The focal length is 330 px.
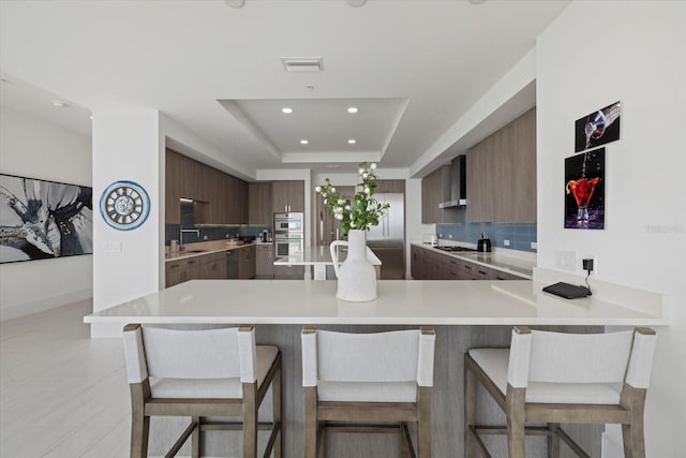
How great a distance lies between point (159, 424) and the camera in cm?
174

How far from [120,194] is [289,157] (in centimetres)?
346

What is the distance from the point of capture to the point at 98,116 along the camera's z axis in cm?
368

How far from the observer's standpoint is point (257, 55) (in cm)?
249

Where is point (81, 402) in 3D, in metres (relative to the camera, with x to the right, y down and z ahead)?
(-1.90, 1.27, 2.41)

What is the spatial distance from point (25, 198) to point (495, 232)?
6551 millimetres

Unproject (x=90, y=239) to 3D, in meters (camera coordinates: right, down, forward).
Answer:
(-4.31, 0.18, 5.64)

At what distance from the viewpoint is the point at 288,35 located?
225 cm

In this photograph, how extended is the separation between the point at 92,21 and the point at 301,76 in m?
1.43

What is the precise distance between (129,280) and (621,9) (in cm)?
458

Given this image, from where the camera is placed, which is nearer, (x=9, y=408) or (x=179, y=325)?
(x=179, y=325)

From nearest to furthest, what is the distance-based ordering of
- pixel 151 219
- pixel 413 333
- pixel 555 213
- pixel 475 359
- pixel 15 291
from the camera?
pixel 413 333, pixel 475 359, pixel 555 213, pixel 151 219, pixel 15 291

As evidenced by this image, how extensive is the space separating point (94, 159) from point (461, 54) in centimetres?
388

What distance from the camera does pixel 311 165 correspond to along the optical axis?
277 inches

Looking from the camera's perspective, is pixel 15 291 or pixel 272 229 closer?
pixel 15 291

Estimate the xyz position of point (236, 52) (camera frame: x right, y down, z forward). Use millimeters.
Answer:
(-787, -1305, 2439)

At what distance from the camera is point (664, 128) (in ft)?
4.51

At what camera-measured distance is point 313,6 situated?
6.44 ft

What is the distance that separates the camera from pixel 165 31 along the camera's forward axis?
218cm

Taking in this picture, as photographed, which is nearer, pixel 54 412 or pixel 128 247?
pixel 54 412

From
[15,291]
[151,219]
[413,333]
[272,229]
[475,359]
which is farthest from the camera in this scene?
[272,229]

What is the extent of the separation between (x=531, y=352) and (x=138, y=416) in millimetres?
1452

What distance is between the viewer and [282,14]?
6.66 feet
